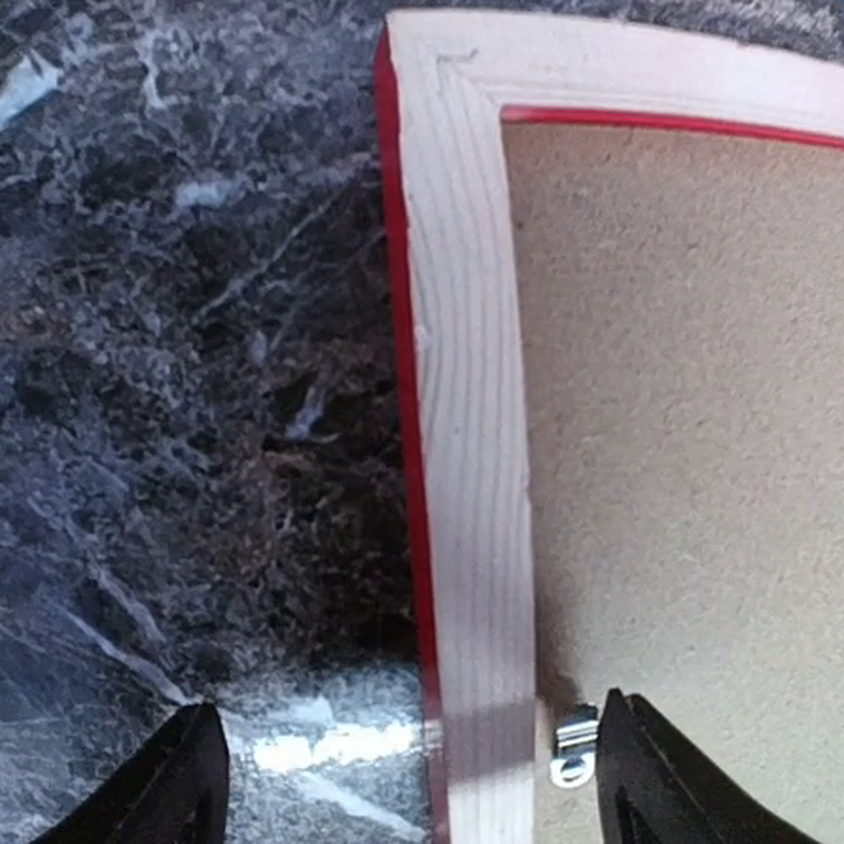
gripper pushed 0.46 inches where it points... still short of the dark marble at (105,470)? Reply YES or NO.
YES
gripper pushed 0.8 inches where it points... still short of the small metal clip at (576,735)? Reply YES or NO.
NO
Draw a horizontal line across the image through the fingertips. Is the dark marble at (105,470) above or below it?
above
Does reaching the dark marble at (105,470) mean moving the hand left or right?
left
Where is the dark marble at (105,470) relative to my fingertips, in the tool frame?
left: 2.0 inches, up: 1.3 inches, forward: 0.9 inches
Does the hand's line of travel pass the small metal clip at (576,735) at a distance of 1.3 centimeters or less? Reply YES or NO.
NO
